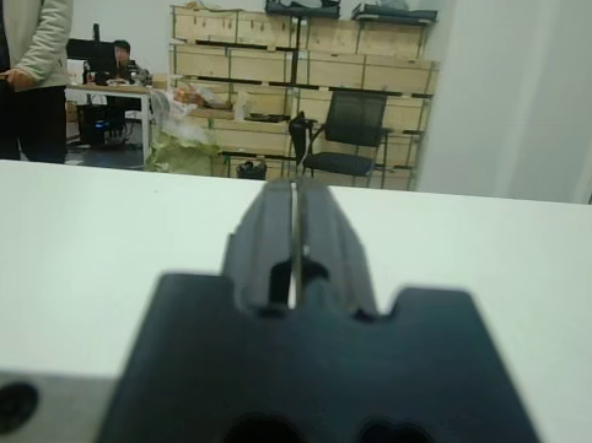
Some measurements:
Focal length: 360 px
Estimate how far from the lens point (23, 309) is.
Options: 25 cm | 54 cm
25 cm
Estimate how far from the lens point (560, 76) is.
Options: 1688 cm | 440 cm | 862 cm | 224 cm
224 cm
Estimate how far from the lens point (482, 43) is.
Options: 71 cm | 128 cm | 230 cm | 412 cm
230 cm
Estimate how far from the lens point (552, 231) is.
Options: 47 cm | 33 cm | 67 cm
47 cm
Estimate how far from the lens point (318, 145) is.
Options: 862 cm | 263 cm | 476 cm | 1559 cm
263 cm
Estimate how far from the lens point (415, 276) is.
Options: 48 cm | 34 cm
34 cm
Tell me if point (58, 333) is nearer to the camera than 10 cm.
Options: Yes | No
No
